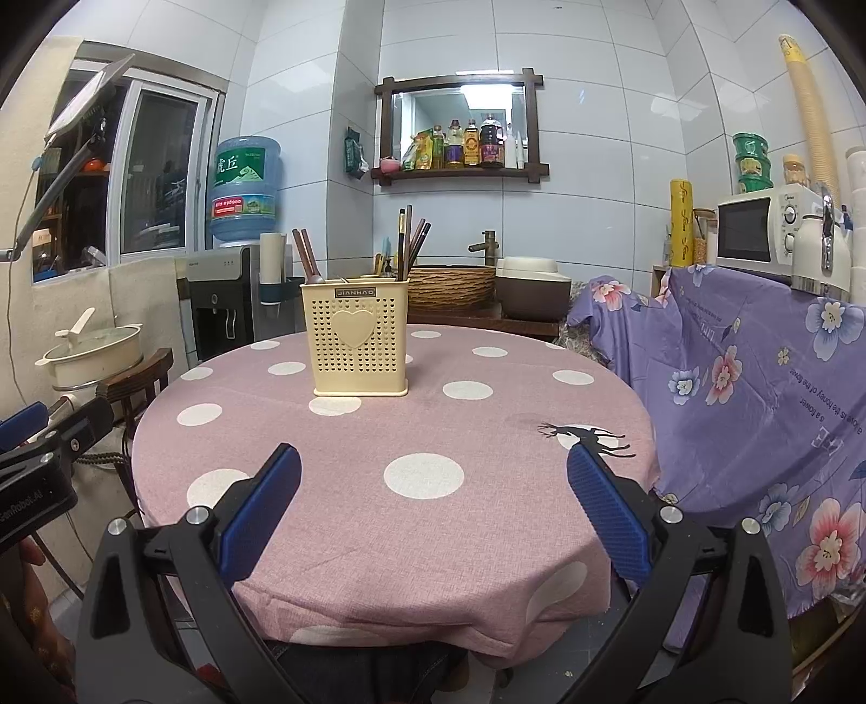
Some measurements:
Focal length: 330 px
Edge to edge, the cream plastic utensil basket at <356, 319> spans 133 millimeters.
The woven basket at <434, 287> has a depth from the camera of 1038 millimeters.
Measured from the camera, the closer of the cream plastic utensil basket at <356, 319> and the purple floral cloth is the cream plastic utensil basket.
